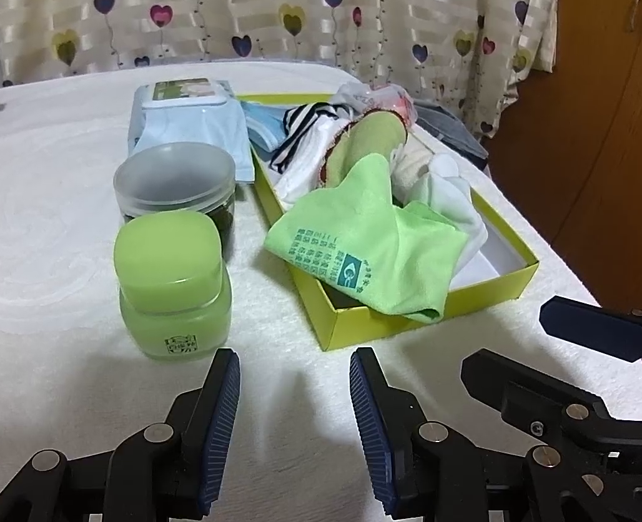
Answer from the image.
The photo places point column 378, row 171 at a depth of 0.208 meters.
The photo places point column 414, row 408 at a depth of 0.090 meters.
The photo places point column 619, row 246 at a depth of 0.748 meters.
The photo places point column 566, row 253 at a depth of 0.917 meters.
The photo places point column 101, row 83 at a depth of 0.450 meters.
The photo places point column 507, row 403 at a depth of 0.105 meters.
